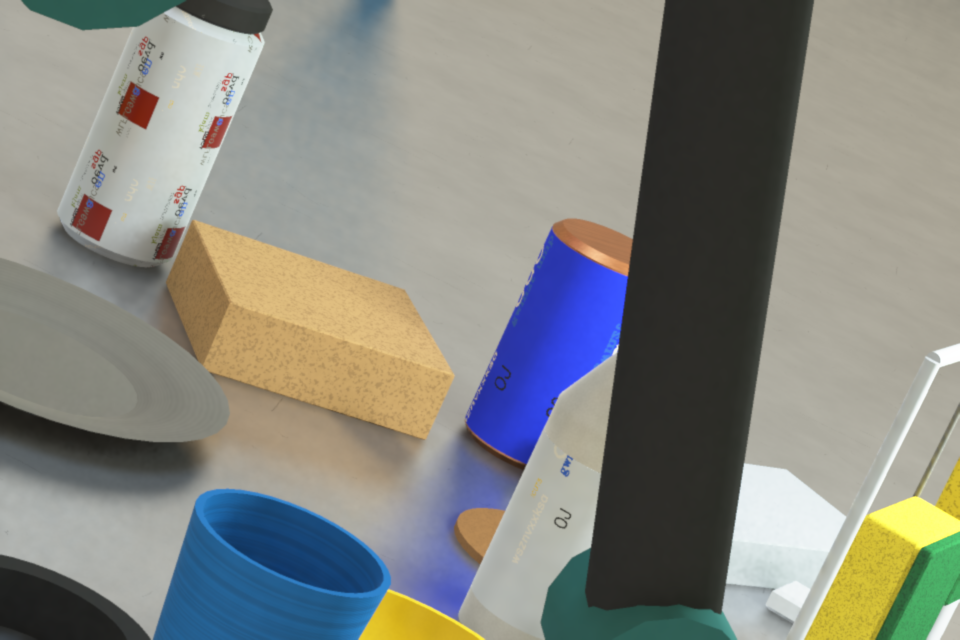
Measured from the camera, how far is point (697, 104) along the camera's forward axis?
3.368ft

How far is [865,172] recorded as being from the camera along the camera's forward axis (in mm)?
2875

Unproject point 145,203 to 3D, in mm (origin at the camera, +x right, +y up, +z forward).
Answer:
(-175, 61, 1784)

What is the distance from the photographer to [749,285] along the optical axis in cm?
104.9

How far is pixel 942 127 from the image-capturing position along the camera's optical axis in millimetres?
3236

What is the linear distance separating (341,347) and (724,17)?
2.342 feet

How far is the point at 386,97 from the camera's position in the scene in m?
2.398

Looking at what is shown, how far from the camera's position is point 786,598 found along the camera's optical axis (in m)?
1.714

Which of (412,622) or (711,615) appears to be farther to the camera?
(412,622)

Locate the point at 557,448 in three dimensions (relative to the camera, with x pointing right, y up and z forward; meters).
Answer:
(0.034, -0.056, 1.491)

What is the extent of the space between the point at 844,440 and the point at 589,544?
606 millimetres

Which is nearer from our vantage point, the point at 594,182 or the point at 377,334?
the point at 377,334

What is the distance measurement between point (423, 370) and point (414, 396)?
0.048ft

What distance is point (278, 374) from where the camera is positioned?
1.705 meters

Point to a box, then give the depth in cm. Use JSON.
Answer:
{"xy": [307, 330], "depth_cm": 169.9}

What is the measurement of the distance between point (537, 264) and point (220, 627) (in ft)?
1.955

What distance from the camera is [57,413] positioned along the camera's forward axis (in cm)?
152.0
